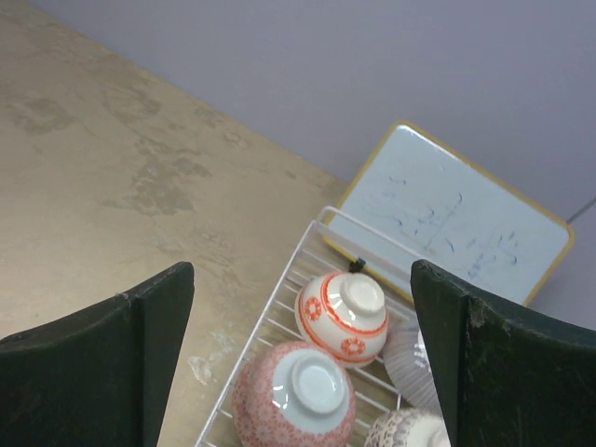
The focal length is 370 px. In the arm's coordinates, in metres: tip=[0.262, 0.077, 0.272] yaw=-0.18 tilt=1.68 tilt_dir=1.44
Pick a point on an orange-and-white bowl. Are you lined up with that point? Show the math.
Orange-and-white bowl: pixel (340, 311)
Where the gripper would land if lowered straight down: (193, 446)
Offset right in the image ≈ 0.111 m
Offset up in the image ≈ 0.113 m
Image right, in the arm's axes = (cos(yaw), sin(yaw)) = (cos(-0.18), sin(-0.18)) = (0.984, -0.179)
Image up, in the arm's axes = (-sin(yaw), cos(yaw)) = (0.179, 0.984)
Move = offset right · image right + offset up · image up = 0.111 · (0.984, -0.179) + 0.113 · (0.179, 0.984) = (0.129, 0.091) m
Goal = tip + move = (0.262, 0.077) + (0.129, 0.091) = (0.391, 0.168) m
Length of the move = √(0.129² + 0.091²) = 0.158 m
Lined up (within 0.02 m)? 0.158 ≥ 0.02, so no
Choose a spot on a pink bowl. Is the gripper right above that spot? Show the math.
Pink bowl: pixel (296, 402)
Where the gripper would land if lowered straight down: (193, 446)
Offset right in the image ≈ 0.062 m
Offset up in the image ≈ 0.013 m
Image right, in the arm's axes = (cos(yaw), sin(yaw)) = (cos(-0.18), sin(-0.18)) = (0.984, -0.179)
Image up, in the arm's axes = (-sin(yaw), cos(yaw)) = (0.179, 0.984)
Move = offset right · image right + offset up · image up = 0.062 · (0.984, -0.179) + 0.013 · (0.179, 0.984) = (0.063, 0.002) m
Goal = tip + move = (0.262, 0.077) + (0.063, 0.002) = (0.325, 0.079) m
Length of the move = √(0.063² + 0.002²) = 0.063 m
Lined up (within 0.02 m)? 0.063 ≥ 0.02, so no
